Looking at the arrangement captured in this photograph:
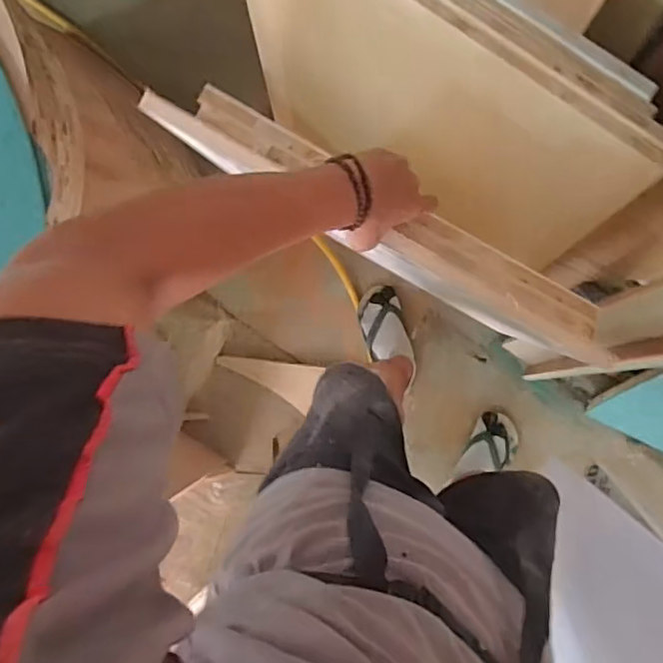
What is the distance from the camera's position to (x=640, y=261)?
0.90 meters

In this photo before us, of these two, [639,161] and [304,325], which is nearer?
[639,161]

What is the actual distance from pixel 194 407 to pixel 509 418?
2.634 feet

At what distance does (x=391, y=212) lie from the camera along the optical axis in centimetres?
55.5

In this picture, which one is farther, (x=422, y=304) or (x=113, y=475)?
(x=422, y=304)

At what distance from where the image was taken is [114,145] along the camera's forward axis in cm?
110.2

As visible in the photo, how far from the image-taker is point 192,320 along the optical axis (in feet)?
4.54

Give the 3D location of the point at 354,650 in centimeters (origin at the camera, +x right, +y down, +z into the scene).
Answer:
(1.5, 17.5, 32.9)

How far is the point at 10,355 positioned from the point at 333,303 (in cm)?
120.1

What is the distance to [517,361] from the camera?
1390 mm

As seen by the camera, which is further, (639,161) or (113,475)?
(639,161)

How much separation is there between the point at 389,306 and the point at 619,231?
59.6 cm

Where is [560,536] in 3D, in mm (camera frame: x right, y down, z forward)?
(358, 318, 882)

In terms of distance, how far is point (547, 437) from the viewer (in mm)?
1396

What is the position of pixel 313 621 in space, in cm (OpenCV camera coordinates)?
(-0.9, 16.6, 34.7)

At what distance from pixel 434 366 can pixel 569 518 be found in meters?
0.59

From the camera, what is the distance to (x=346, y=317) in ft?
4.59

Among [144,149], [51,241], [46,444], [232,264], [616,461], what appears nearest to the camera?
[46,444]

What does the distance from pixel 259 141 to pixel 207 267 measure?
25.0 cm

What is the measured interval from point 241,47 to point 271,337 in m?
0.69

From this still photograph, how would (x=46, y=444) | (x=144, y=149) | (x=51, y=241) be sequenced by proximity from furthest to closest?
(x=144, y=149) → (x=51, y=241) → (x=46, y=444)

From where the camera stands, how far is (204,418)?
5.105 feet

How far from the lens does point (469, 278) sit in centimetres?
58.4
